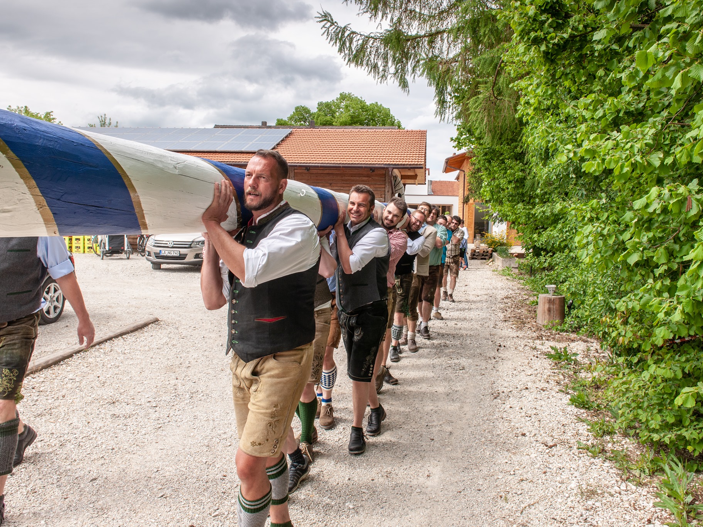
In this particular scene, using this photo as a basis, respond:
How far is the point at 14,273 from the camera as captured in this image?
2642 millimetres

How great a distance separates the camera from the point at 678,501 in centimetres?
274

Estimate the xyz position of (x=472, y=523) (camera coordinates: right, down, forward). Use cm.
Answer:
(71, 152, 267)

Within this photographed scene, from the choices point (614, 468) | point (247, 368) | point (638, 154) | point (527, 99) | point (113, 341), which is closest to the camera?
point (247, 368)

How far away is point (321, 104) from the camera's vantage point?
45589 millimetres

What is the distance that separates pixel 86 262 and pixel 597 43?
1521 centimetres

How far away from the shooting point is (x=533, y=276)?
11905 mm

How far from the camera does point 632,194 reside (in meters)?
3.40

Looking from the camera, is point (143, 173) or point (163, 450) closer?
point (143, 173)

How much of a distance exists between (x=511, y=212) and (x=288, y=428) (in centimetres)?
888

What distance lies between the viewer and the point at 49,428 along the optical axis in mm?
3572

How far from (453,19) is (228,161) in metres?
8.97

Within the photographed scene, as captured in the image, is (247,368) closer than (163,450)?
Yes

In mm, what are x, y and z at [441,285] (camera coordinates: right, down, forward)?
(1741, 426, 8808)

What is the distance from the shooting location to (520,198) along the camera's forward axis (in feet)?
32.4

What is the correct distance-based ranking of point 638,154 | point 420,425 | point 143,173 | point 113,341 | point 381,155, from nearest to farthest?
point 143,173 → point 638,154 → point 420,425 → point 113,341 → point 381,155

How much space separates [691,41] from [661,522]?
8.29 feet

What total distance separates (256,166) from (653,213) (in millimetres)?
2331

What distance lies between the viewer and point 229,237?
191 cm

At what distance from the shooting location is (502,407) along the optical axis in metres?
4.33

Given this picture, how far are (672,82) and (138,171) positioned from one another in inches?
96.7

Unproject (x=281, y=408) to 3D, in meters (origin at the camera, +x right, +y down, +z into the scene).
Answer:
(-0.32, 0.65, 2.03)

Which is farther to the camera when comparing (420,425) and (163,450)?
(420,425)
